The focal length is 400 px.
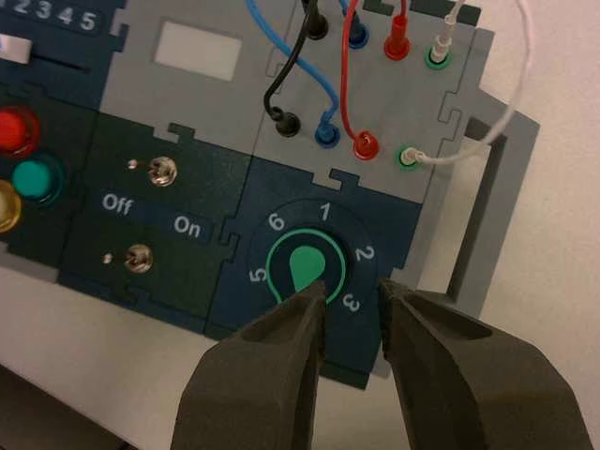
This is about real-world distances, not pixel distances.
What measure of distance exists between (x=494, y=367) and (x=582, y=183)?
272 millimetres

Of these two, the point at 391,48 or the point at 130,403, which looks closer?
the point at 391,48

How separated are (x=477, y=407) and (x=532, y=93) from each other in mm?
288

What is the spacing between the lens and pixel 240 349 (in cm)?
8.5

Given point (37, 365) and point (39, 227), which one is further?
point (37, 365)

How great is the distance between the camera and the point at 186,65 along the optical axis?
9.32 inches

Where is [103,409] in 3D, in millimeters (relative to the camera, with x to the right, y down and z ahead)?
(-156, 147, 330)

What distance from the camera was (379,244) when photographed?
218mm

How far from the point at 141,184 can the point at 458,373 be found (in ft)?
0.715

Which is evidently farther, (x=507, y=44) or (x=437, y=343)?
(x=507, y=44)

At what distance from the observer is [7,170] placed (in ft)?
0.855

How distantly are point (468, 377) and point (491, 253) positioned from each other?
0.155 metres

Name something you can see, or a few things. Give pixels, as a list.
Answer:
- white lead (520, 89)
- black lead (285, 76)

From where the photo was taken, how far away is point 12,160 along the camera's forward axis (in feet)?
0.851

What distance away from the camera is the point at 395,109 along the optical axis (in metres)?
0.215

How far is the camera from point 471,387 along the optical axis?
0.068 metres

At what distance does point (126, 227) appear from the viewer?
0.247m

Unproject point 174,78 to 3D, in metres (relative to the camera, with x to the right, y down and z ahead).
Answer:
(-0.072, -0.086, 0.238)
